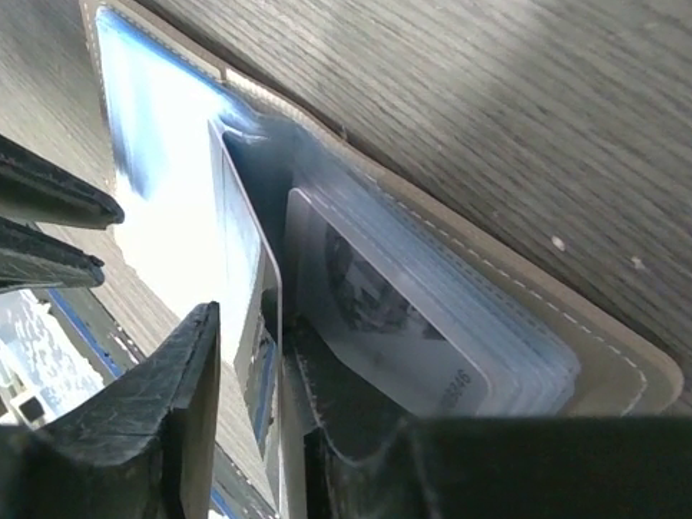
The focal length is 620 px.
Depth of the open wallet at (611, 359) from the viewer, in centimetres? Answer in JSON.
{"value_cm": 10.2}
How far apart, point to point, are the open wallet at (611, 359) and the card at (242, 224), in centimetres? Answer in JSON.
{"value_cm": 7.8}
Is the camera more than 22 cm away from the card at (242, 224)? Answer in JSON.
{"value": false}
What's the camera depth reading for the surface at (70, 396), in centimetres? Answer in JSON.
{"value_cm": 54.4}
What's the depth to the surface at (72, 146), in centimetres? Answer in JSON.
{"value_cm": 23.2}
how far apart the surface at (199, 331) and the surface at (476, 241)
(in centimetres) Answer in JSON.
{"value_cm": 5.5}
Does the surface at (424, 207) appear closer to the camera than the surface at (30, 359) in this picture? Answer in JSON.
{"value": true}
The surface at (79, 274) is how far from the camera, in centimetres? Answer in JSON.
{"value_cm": 17.2}
